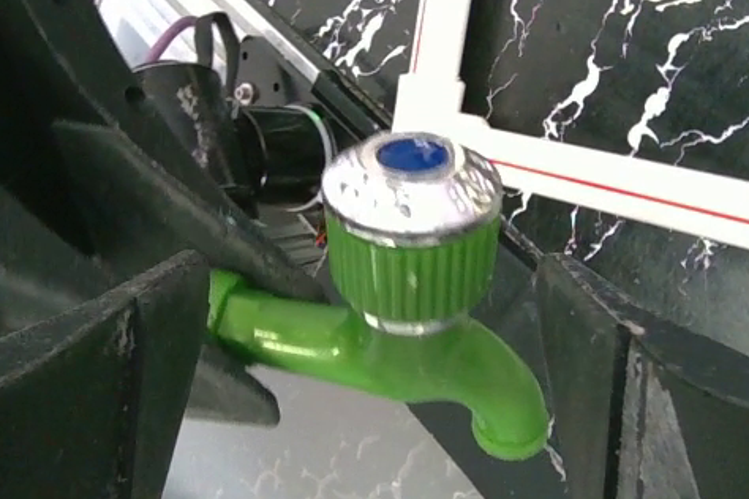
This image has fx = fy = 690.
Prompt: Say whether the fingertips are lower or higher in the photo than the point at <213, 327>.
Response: higher

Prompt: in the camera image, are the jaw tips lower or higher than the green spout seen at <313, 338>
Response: higher

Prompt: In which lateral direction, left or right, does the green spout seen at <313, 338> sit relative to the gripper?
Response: left

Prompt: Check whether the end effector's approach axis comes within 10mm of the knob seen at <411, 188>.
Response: no

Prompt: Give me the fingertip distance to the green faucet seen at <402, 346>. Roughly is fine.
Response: 2cm

